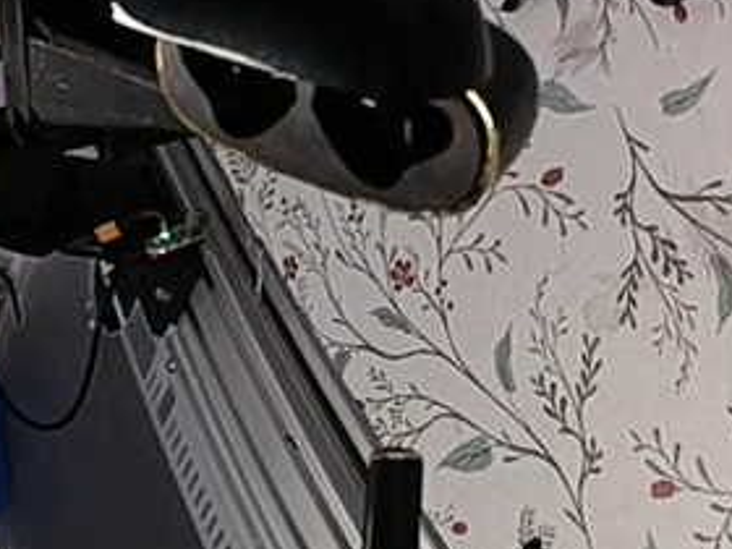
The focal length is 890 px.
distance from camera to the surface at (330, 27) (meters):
0.09
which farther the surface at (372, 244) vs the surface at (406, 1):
surface at (372, 244)
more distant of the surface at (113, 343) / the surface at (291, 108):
surface at (113, 343)
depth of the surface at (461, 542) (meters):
0.38
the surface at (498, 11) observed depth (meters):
0.39
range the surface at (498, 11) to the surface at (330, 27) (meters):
0.32
